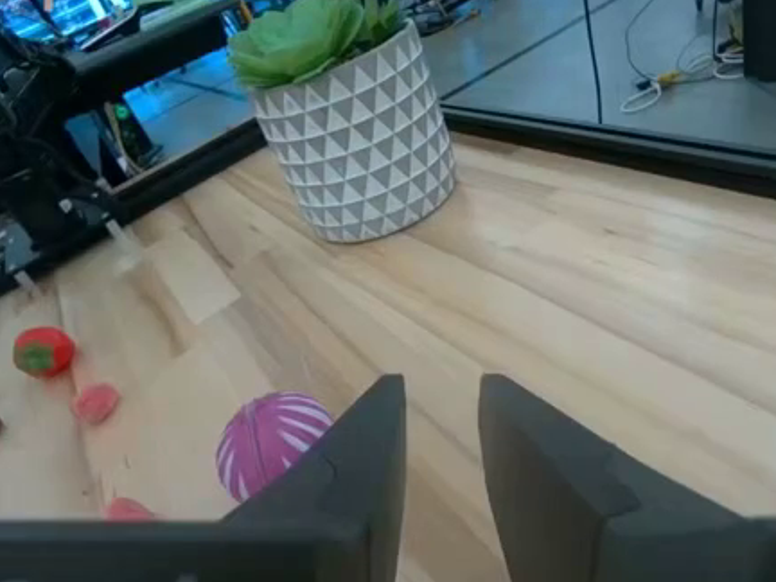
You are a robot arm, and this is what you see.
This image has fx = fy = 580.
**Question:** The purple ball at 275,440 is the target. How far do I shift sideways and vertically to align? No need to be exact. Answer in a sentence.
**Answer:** The gripper is lined up with the purple ball at 275,440 once it moves 62mm to the left and 93mm down.

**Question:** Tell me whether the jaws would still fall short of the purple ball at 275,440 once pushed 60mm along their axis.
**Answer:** Yes

